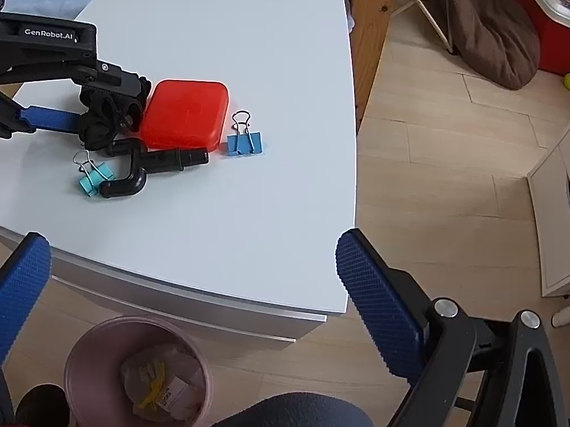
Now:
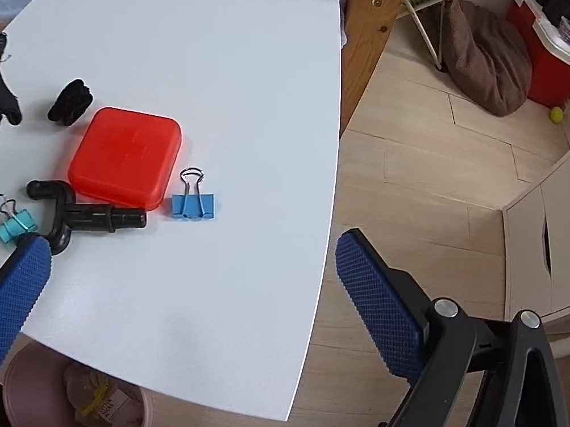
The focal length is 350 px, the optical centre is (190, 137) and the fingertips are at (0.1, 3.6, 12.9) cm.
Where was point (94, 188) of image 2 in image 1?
[163, 138]
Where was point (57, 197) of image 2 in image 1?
[132, 150]
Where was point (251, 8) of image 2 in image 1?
[269, 2]
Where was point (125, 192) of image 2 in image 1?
[189, 137]
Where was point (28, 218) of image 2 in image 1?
[107, 170]
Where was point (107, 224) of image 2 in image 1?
[177, 163]
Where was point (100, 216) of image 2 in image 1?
[170, 157]
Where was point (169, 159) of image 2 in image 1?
[221, 112]
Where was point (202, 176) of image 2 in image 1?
[249, 117]
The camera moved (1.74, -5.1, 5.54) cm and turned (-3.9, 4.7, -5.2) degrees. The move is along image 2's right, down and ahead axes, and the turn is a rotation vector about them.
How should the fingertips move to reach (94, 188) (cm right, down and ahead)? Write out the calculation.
In image 1: (163, 138)
Lens distortion: small
Corrected for the turn = (163, 138) rotated by (3.9, -4.7, 5.2) degrees = (135, 110)
Disparity in y = 110 - 188 = -78 px
Pixels from centre = 110 - 137 = -27 px
Depth = (focal length · move down - pixels from centre · move ahead) / disparity = (350 · (-5.1) - (-27) · 5.54) / (-78) = (-1785 - (-149.58)) / (-78) = -1635.42 / (-78) = 21.0 cm
Right of the camera ≈ -5.9 cm
Down from the camera ≈ 3.1 cm
Offset = (right, down, depth) - fingertips = (-5.9, 3.1, 21.0) - (0.1, 3.6, 12.9) = (-6.0, -0.5, 8.1) cm
Between the fingers? no
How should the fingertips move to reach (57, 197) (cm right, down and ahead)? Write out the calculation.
In image 1: (132, 150)
Lens distortion: small
Corrected for the turn = (132, 150) rotated by (3.9, -4.7, 5.2) degrees = (102, 119)
Disparity in y = 119 - 197 = -78 px
Pixels from centre = 119 - 137 = -18 px
Depth = (focal length · move down - pixels from centre · move ahead) / disparity = (350 · (-5.1) - (-18) · 5.54) / (-78) = (-1785 - (-99.72)) / (-78) = -1685.28 / (-78) = 21.6 cm
Right of the camera ≈ -8.7 cm
Down from the camera ≈ 3.9 cm
Offset = (right, down, depth) - fingertips = (-8.7, 3.9, 21.6) - (0.1, 3.6, 12.9) = (-8.8, 0.3, 8.7) cm
Between the fingers? no
